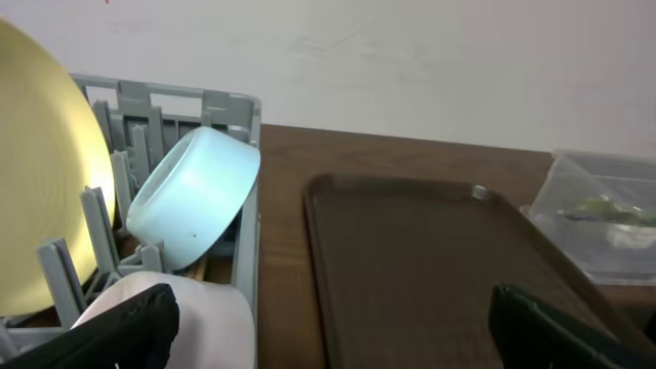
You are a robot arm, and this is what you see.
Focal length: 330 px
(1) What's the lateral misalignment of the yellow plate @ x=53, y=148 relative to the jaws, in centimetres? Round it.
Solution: left 21 centimetres
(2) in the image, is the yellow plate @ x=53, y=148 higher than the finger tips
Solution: yes
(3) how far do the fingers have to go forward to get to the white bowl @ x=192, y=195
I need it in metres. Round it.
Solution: 0.13 metres
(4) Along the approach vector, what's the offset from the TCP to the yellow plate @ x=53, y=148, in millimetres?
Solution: 170 millimetres
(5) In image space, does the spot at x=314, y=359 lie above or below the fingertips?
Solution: below
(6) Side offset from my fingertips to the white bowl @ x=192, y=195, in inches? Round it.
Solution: left 4 inches
